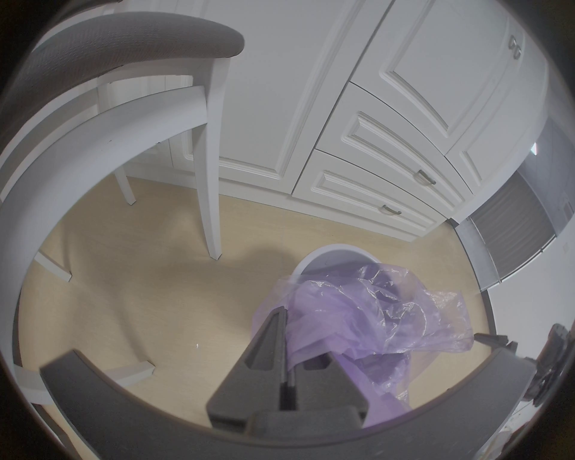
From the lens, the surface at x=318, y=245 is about 55 cm away.
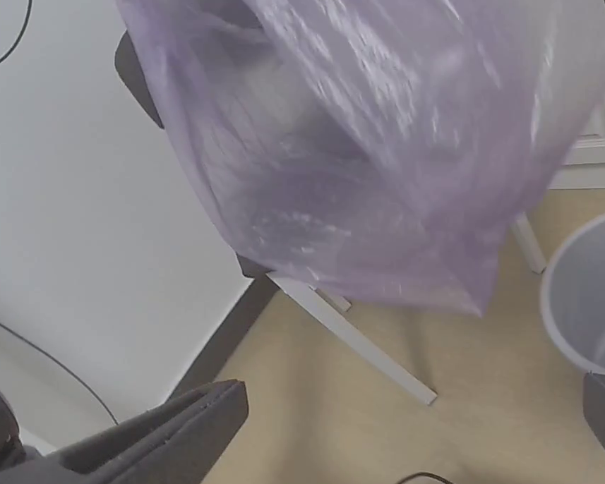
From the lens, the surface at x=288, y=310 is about 114 cm away.
